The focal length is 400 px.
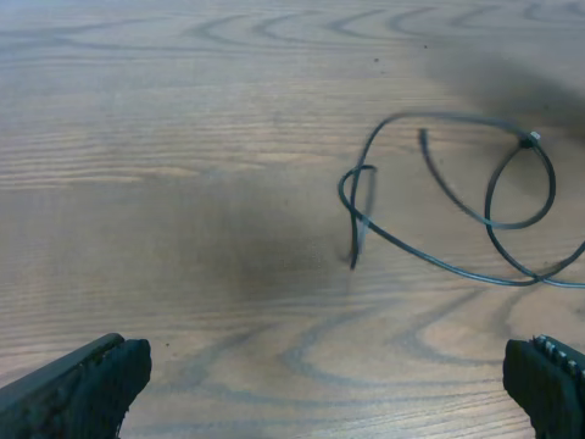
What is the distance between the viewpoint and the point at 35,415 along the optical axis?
0.214 feet

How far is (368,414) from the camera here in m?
0.340

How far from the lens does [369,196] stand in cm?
44.6

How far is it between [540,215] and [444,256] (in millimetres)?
135

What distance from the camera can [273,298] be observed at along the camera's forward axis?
390 mm

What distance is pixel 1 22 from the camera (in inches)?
23.15

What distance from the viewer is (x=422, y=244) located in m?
0.416

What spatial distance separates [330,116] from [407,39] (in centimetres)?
20.0

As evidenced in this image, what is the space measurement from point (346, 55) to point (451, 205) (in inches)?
10.64

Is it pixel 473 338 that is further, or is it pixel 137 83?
pixel 137 83

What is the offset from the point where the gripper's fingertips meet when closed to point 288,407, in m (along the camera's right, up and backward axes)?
(-0.011, -0.129, -0.249)

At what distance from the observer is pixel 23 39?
0.571 metres

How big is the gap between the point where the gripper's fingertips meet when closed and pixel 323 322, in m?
0.291

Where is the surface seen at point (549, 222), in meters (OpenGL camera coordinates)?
(0.295, -0.003, -0.428)

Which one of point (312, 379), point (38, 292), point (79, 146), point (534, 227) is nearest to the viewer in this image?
point (312, 379)

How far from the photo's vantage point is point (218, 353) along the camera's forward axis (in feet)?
1.203

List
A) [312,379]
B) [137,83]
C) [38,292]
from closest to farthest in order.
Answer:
1. [312,379]
2. [38,292]
3. [137,83]

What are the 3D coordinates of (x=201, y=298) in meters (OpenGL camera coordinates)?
(-0.086, -0.076, -0.391)

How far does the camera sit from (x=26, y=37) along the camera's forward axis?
57.4 centimetres

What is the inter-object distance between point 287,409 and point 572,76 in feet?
1.959

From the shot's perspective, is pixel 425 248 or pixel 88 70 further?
pixel 88 70

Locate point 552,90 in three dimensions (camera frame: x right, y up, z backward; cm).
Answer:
(37.2, 18.5, -53.0)

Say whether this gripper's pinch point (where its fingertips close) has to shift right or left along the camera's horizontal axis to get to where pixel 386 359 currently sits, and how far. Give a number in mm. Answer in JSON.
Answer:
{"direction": "right", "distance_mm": 80}

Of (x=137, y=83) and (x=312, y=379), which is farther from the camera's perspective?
(x=137, y=83)

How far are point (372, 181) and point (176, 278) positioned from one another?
0.779 ft

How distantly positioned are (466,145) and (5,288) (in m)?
0.522

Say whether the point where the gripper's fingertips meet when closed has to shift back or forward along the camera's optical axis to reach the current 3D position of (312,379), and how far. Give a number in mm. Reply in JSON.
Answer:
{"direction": "forward", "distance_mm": 259}
